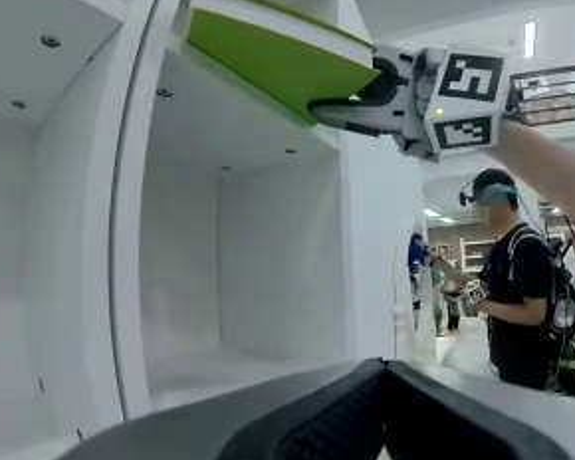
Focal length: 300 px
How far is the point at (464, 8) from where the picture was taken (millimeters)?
Roughly 3115 millimeters.
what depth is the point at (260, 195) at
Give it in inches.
Roughly 18.4 inches.
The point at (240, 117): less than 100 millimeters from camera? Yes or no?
No.
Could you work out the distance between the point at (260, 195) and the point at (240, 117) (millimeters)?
Roughly 169 millimeters.
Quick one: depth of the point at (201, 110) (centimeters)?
Roughly 29.3 centimeters.
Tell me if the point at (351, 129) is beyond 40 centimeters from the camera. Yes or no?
No.
